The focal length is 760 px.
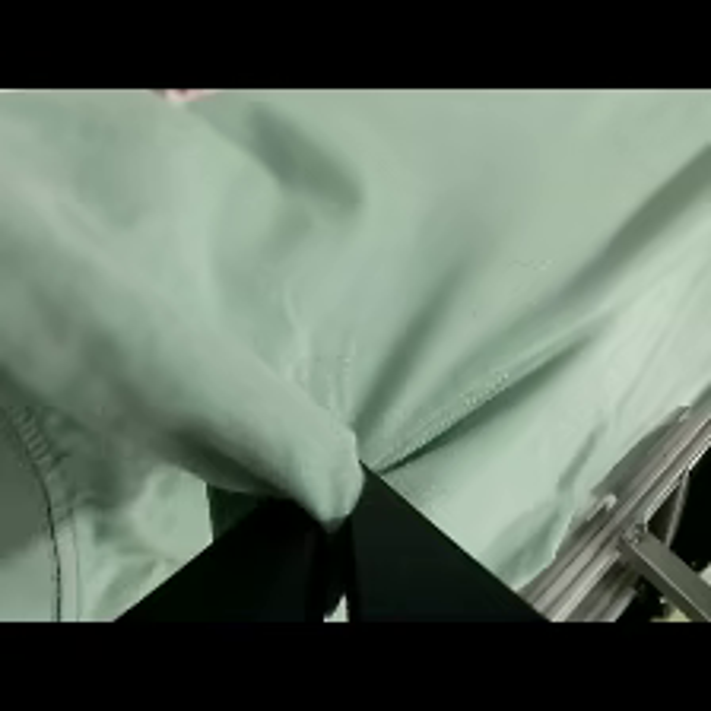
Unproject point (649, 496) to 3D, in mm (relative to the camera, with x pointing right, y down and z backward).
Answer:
(281, 114, -675)

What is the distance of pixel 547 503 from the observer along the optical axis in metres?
0.491

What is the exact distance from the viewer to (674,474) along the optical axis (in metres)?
0.696

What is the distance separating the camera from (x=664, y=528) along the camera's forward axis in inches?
29.53

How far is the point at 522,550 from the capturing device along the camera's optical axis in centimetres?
49.2

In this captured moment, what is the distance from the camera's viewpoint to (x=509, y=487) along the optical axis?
434 millimetres

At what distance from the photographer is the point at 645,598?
772 millimetres

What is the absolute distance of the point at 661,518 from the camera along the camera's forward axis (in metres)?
0.743

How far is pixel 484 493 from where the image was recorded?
1.364 ft

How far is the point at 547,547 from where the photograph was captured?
50.2 cm

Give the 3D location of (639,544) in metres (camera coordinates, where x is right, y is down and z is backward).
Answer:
(0.256, 0.147, -0.633)
